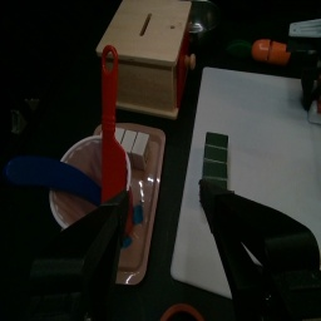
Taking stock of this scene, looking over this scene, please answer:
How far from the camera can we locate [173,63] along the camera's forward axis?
0.323 meters

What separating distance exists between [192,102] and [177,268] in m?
0.260

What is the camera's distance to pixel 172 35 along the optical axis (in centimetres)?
35.2

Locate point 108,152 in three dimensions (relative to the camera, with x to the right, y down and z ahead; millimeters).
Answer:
(-68, -9, 253)

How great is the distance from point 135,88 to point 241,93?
0.229m

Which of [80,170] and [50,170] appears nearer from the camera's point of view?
[50,170]

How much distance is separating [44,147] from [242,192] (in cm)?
39.3

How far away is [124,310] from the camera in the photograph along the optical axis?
0.896 feet

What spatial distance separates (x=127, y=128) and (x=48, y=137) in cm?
17.5

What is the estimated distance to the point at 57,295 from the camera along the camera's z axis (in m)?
0.069

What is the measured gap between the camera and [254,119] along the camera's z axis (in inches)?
15.43

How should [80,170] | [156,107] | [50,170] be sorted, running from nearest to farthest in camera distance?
[50,170] < [80,170] < [156,107]

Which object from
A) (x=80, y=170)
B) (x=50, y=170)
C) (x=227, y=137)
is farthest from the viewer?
(x=227, y=137)

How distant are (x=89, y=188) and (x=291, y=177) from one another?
0.327 meters

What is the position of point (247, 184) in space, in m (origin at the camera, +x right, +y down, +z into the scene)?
(0.148, 0.030, 0.336)

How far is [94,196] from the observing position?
0.268m

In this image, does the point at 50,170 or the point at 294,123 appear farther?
the point at 294,123

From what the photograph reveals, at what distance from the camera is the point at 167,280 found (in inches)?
11.21

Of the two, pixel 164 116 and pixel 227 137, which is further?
pixel 164 116

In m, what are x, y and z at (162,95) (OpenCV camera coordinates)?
(0.002, -0.097, 0.386)

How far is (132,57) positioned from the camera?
339mm

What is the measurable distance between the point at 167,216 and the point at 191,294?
3.68 inches

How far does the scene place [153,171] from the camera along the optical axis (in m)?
0.359
